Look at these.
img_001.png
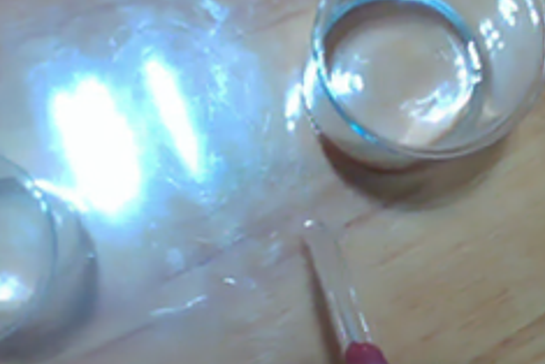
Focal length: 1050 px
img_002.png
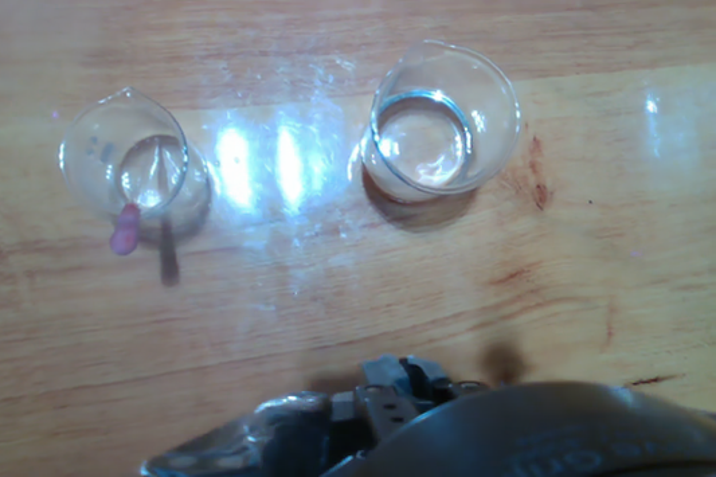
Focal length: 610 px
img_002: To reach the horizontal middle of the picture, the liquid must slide right.
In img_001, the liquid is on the right.
